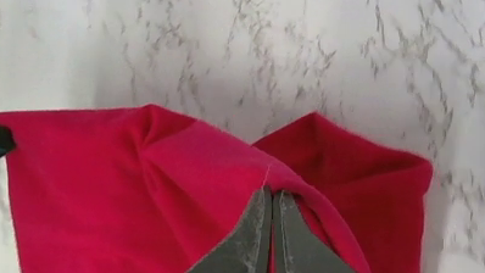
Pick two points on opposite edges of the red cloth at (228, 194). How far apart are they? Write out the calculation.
Actual span ~ 20.5 cm
Edges: (10, 196), (423, 194)
Span in pixels = sqrt((423 - 10)**2 + (196 - 194)**2) = 413 px
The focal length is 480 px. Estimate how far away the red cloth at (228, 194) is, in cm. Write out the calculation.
Distance from the camera = focal length * actual span / span in pixels = 480 * 20.5 / 413 = 23.8 cm
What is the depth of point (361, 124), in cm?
23.8
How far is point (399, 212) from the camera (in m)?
0.220
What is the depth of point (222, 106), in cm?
27.7
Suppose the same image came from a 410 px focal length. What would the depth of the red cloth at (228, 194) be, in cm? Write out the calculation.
Distance from the camera = focal length * actual span / span in pixels = 410 * 20.5 / 413 = 20.4 cm
